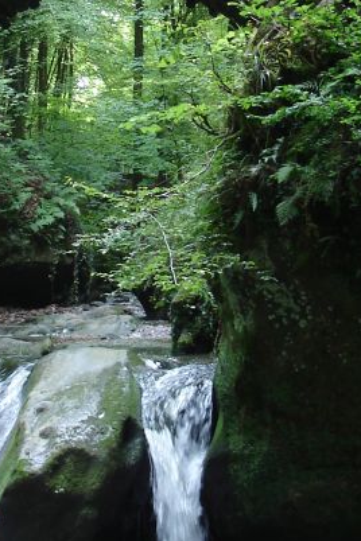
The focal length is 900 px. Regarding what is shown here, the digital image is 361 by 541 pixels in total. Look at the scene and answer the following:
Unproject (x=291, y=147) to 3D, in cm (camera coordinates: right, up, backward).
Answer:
(72, 80, -584)

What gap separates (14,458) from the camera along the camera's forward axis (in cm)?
622

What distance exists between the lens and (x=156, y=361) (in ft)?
28.5

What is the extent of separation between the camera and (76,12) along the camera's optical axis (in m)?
16.5

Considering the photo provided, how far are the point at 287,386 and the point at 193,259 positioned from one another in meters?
1.11

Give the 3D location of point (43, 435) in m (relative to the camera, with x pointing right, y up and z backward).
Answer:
(-0.95, -1.14, -6.25)

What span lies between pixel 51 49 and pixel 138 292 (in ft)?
35.7

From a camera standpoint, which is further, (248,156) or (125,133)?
(125,133)

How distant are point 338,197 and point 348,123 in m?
0.46

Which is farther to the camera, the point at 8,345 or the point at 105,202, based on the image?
the point at 105,202

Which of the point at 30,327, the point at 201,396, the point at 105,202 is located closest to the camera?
the point at 201,396

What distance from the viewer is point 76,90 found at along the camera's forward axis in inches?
909

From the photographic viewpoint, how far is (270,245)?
6.08 meters

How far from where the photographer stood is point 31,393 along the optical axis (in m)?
6.98

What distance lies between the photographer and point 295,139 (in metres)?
5.84

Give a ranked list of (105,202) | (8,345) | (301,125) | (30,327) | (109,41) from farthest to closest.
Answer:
(109,41) → (105,202) → (30,327) → (8,345) → (301,125)

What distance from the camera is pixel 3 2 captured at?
35.0 ft

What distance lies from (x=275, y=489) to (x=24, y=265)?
28.5ft

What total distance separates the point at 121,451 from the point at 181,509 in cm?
72

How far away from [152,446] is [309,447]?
1360mm

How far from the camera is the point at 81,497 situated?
5.99 m

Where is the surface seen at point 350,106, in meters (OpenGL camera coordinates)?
(1.03, 0.99, -5.49)
